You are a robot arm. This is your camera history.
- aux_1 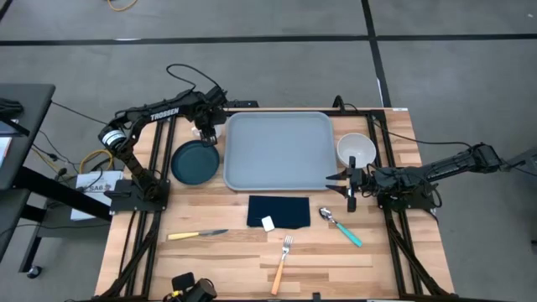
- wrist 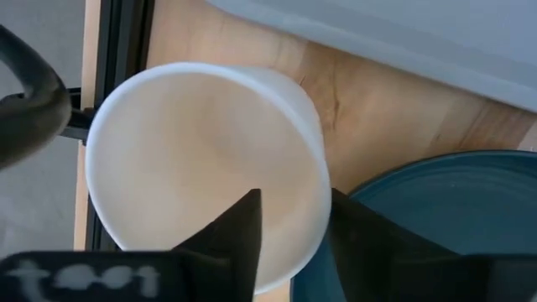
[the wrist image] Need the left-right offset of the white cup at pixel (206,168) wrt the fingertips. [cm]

Left: 4.6 cm.

